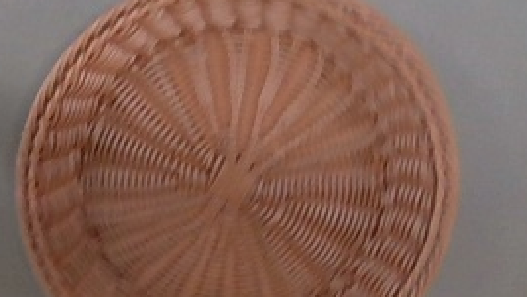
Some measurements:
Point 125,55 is 3 centimetres above the table.
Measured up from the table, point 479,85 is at 0 centimetres.
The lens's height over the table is 55 centimetres.
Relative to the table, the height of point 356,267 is 2 centimetres.
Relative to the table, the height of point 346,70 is 2 centimetres.
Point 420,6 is 0 centimetres above the table.
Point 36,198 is 5 centimetres above the table.
